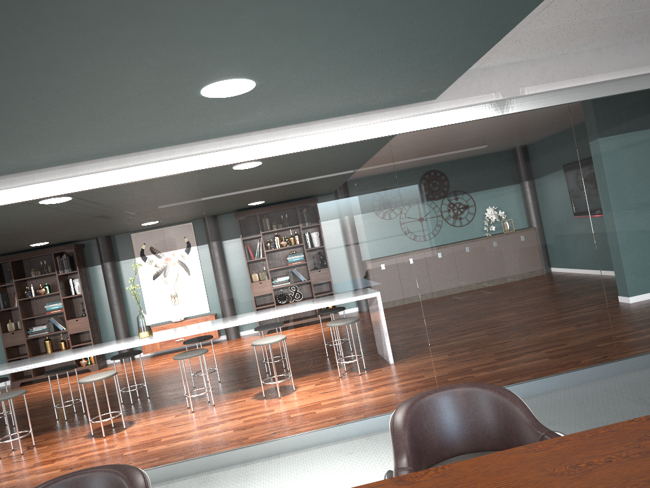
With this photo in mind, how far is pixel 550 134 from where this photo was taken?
12.5 ft

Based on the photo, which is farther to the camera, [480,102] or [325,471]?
[480,102]

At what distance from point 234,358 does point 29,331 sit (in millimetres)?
6473

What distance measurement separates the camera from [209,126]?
3.15m

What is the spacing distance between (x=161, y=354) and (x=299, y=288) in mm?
6066

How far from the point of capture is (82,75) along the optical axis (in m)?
2.03

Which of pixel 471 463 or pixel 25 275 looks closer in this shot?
pixel 471 463

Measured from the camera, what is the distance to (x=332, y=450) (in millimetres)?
3480

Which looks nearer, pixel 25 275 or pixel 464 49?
pixel 464 49

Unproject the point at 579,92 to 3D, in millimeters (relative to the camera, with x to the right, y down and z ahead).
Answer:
(1727, -1028, 3824)

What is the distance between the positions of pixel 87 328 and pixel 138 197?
4.14 metres

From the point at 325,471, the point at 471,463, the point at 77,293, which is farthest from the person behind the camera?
the point at 77,293

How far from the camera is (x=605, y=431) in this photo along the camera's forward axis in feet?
4.41

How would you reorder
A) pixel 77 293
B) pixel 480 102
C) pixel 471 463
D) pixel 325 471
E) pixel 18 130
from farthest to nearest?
pixel 77 293 → pixel 480 102 → pixel 325 471 → pixel 18 130 → pixel 471 463

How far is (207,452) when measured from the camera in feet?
11.7

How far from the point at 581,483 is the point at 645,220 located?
3.30m

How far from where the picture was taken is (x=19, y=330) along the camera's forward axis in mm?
8539

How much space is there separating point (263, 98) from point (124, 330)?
713 centimetres

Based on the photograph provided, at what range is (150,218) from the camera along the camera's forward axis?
765cm

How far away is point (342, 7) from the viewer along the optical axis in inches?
74.0

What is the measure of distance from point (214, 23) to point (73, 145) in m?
1.53

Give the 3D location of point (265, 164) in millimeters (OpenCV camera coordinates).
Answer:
(-382, -513, 3624)

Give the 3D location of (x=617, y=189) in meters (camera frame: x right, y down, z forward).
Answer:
(2.01, -0.38, 3.86)
